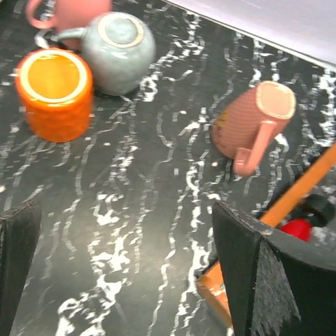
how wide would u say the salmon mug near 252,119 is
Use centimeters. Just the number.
7.3
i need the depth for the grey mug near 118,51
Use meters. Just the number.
0.367
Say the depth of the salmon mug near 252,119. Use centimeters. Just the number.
36.7
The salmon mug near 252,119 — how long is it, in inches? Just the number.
4.6
